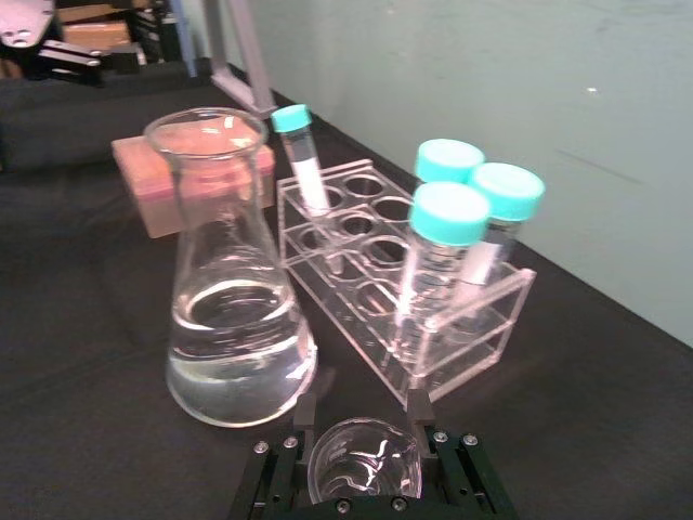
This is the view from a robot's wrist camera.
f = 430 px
Estimate the camera's range to pixel [107, 190]. (Unit: centimetres)
40.5
What's the camera's distance to pixel [383, 119] in centimetres?
87.0
pixel [535, 377] further from lens than pixel [187, 322]
Yes
